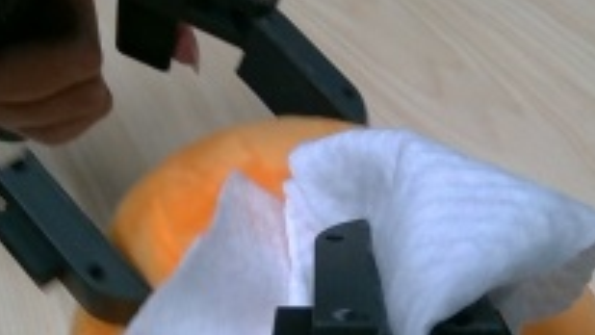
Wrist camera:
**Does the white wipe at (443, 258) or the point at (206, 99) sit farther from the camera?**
Between the white wipe at (443, 258) and the point at (206, 99), the one lying at greater depth is the point at (206, 99).

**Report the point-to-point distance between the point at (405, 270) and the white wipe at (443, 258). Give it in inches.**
In the real scene, the point at (405, 270) and the white wipe at (443, 258) are separated by 0.2 inches, point to point.

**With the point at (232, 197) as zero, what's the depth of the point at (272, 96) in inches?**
From the camera, the point at (272, 96) is more distant than the point at (232, 197) by 2.5 inches.

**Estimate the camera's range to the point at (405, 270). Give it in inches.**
In camera coordinates, the point at (405, 270) has a depth of 3.4 inches.

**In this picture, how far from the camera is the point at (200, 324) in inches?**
By my estimate, the point at (200, 324) is 3.9 inches from the camera.

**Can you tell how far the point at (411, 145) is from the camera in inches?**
The point at (411, 145) sits 4.3 inches from the camera.

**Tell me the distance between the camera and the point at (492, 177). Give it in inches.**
The point at (492, 177) is at a depth of 3.8 inches.

